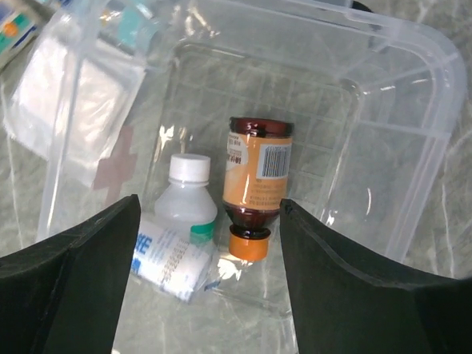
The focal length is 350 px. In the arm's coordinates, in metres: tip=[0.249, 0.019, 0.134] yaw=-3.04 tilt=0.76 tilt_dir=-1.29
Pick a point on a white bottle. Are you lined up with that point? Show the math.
White bottle: pixel (185, 205)
Going straight down, the gripper lands at: (234, 173)
Error right in the picture ≈ -0.035 m
Error up in the picture ≈ -0.024 m
Picture right, in the arm's axes = (cos(yaw), sin(yaw)) = (cos(-3.04), sin(-3.04)) = (-0.995, -0.101)
Picture up, in the arm's axes = (-sin(yaw), cos(yaw)) = (0.101, -0.995)
Move = error right × picture right + error up × picture up = -0.035 × (-0.995, -0.101) + (-0.024) × (0.101, -0.995) = (0.032, 0.027) m
New position = tip + move = (0.249, 0.019) + (0.032, 0.027) = (0.281, 0.046) m
Distance to move = √(0.032² + 0.027²) = 0.042 m
Lined up (within 0.02 m)? 0.042 ≥ 0.02, so no
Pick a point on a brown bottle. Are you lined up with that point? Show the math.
Brown bottle: pixel (260, 137)
Going straight down, the gripper lands at: (234, 173)
Error right in the picture ≈ 0.017 m
Error up in the picture ≈ 0.024 m
Picture right, in the arm's axes = (cos(yaw), sin(yaw)) = (cos(-3.04), sin(-3.04)) = (-0.995, -0.101)
Picture up, in the arm's axes = (-sin(yaw), cos(yaw)) = (0.101, -0.995)
Move = error right × picture right + error up × picture up = 0.017 × (-0.995, -0.101) + 0.024 × (0.101, -0.995) = (-0.014, -0.026) m
New position = tip + move = (0.249, 0.019) + (-0.014, -0.026) = (0.235, -0.007) m
Distance to move = √((-0.014)² + (-0.026)²) = 0.030 m
Lined up (within 0.02 m)? 0.030 ≥ 0.02, so no
